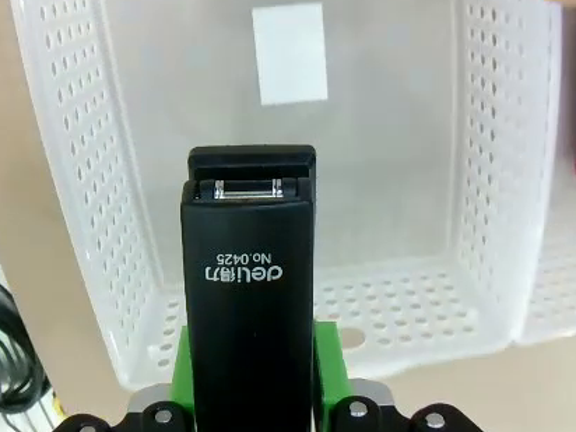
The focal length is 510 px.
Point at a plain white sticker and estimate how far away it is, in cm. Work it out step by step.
Location: (288, 31)
Edge pixels: (286, 6), (295, 101)
Span in pixels = √((295 − 286)² + (101 − 6)²) = 95 px
Actual span ≈ 5.0 cm
Depth = focal length × actual span / span in pixels = 510 × 5.0 / 95 = 26.8 cm
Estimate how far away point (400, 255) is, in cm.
30.5
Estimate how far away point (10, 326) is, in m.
0.478
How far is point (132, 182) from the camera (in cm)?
27.9
